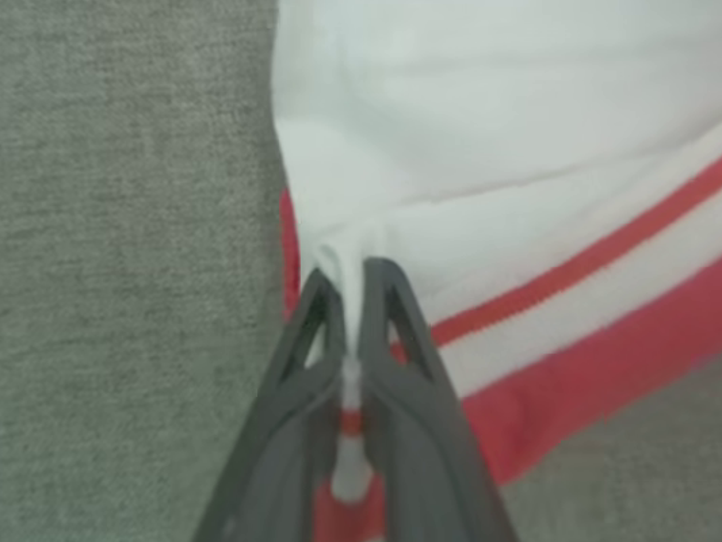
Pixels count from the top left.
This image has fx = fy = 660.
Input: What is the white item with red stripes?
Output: It is a piece of cloth, perhaps a towel.
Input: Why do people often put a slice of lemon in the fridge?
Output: To reduce bad smells
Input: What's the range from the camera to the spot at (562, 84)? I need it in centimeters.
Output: It's roughly 13.5 cm from the lens.
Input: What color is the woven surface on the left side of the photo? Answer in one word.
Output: Gray
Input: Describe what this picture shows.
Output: A gripper's two dark fingers are at a folded white fabric with red bands, which lies on a gray textured surface.
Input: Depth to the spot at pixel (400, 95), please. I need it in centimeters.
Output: The depth is 12.5 cm.
